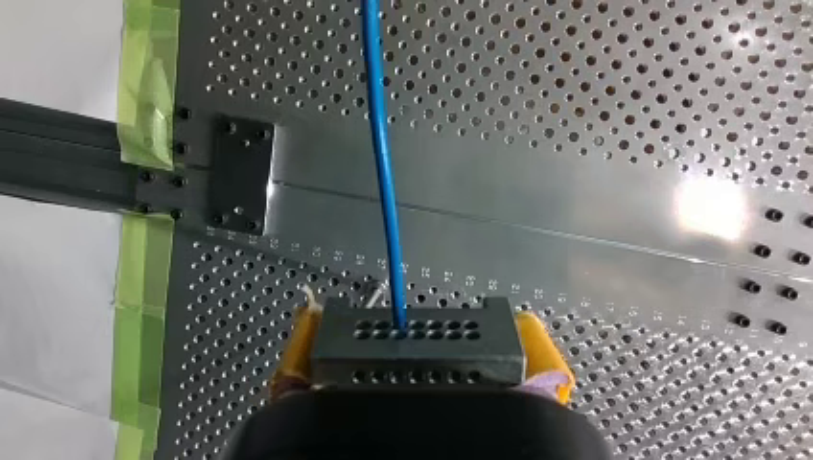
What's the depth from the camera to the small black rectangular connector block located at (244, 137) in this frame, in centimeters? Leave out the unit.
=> 49.9
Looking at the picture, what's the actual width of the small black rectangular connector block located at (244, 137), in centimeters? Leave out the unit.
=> 5.4
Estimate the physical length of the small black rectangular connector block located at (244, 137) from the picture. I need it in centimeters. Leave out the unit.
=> 9.6
